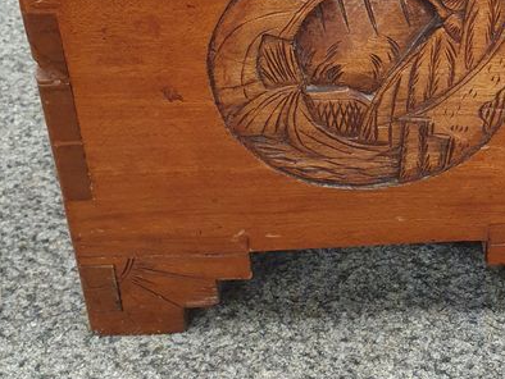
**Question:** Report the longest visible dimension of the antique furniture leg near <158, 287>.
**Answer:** Maybe 78 millimetres.

